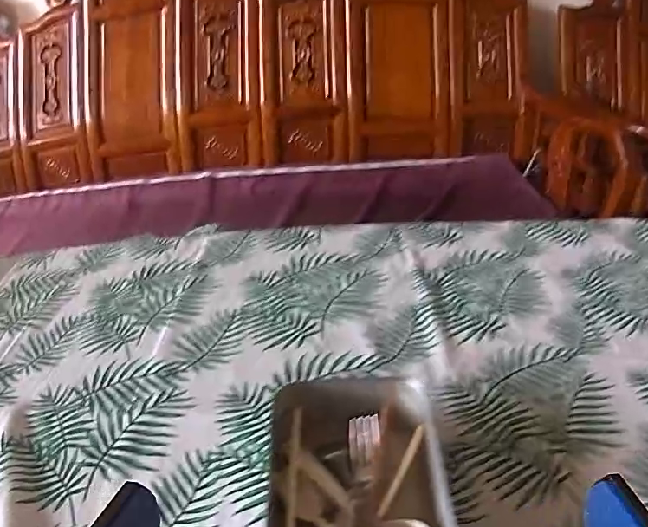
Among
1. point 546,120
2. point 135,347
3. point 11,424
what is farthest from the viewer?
point 546,120

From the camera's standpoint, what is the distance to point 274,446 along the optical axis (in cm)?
37.9

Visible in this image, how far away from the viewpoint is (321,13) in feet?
4.20

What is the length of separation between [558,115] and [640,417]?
854mm

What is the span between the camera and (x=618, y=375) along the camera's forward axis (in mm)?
484

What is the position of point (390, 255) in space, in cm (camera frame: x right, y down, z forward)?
(8.8, -1.1, 71.0)

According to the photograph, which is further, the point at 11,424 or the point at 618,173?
the point at 618,173

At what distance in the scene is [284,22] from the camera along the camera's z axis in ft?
4.22

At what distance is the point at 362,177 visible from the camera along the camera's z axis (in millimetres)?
1258

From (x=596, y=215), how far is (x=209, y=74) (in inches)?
38.96

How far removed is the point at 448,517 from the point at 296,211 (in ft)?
2.80

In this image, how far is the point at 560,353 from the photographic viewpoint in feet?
1.71

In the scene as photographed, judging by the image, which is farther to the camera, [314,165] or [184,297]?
[314,165]

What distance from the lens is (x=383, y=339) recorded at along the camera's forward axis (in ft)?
1.81

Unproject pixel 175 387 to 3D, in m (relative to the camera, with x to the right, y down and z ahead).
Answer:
(-0.148, 0.118, 0.500)

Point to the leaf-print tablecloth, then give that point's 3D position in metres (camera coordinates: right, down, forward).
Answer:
[548,335], at (0.247, 0.075, 0.547)

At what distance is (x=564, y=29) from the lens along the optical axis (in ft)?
4.18

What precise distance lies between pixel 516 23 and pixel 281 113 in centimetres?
67.1
